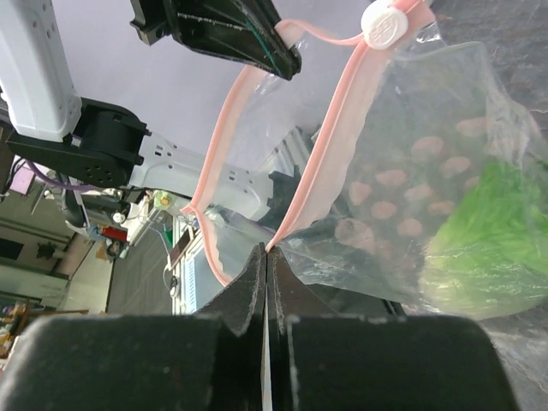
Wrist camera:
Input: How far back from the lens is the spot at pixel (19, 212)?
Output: about 487.8cm
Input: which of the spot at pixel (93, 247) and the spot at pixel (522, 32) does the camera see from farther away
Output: the spot at pixel (93, 247)
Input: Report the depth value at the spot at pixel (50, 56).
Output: about 31.8cm
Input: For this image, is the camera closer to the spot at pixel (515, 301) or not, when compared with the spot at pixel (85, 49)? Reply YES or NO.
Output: YES
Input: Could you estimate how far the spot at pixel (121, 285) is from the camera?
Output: about 420.8cm
